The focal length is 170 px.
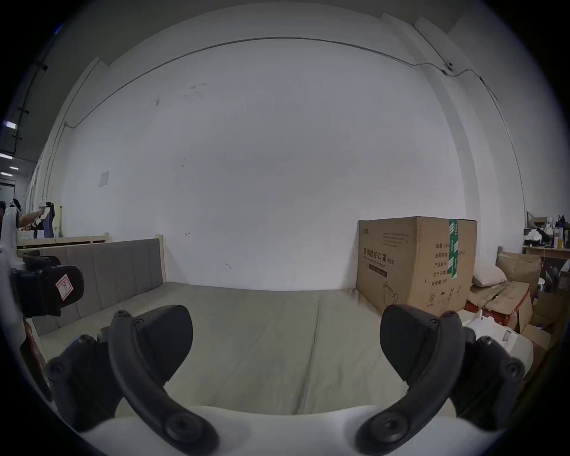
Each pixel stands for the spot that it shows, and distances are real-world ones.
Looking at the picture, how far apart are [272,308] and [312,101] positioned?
1.527m

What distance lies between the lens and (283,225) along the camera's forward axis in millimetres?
1151

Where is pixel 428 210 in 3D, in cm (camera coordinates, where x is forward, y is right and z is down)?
(112.5, 126.1, -16.1)

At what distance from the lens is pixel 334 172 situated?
113.9cm

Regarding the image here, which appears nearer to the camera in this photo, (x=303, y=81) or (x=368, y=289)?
(x=368, y=289)

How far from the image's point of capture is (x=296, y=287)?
1149mm

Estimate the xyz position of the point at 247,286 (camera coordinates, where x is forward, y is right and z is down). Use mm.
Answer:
(1149, -272, 415)

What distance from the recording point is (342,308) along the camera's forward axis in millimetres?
832

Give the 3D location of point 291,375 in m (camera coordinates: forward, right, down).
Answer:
(0.377, 0.019, 0.439)

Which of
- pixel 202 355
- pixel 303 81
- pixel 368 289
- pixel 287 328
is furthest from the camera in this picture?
pixel 303 81

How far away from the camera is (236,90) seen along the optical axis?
1.135m

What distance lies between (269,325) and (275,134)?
1229 mm

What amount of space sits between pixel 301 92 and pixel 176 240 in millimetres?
1586

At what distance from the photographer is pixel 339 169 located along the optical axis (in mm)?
1138

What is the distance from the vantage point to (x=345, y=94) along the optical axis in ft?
3.644

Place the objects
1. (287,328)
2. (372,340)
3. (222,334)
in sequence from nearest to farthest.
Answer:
(372,340), (222,334), (287,328)

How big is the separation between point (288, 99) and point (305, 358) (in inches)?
64.77

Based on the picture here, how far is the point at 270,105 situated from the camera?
1.132 meters

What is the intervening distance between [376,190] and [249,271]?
3.658ft

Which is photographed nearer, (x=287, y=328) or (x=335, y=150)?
(x=287, y=328)

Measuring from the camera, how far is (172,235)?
115.2 centimetres

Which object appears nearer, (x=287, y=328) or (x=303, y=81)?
(x=287, y=328)

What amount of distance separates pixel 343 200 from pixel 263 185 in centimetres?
57.8
